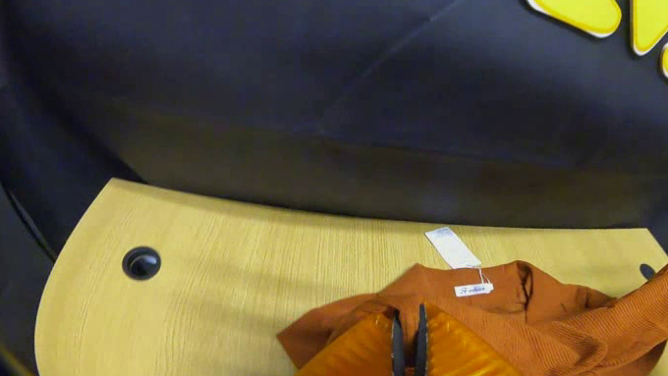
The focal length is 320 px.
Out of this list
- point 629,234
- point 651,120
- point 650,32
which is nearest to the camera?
point 650,32

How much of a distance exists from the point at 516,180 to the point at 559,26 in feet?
0.721

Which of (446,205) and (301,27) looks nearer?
(301,27)

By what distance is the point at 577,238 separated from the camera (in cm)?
44.4

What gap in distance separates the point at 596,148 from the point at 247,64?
401 millimetres

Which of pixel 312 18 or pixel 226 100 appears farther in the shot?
pixel 226 100

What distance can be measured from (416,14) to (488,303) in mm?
375

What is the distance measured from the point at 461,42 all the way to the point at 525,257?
14.73 inches

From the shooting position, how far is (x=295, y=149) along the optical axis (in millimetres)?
325

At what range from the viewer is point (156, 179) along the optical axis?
0.403 metres

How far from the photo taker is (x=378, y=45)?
23.1 centimetres

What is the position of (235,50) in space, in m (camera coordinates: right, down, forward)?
(-0.093, -0.130, 0.240)

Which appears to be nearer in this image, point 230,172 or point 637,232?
point 230,172

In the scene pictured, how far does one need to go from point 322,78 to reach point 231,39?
9.2cm

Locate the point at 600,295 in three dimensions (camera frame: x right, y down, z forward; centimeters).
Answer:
(38.6, 19.7, 32.0)

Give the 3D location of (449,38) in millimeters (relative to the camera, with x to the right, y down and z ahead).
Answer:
(87, -140, 217)

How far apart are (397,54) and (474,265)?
12.97 inches

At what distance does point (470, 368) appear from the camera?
0.080 meters

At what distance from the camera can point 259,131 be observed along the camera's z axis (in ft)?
1.007

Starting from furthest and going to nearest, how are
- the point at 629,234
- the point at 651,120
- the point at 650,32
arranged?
the point at 629,234 > the point at 651,120 > the point at 650,32

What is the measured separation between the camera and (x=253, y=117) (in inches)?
11.54

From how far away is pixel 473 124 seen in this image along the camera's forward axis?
0.274 metres

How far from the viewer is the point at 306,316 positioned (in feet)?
1.037
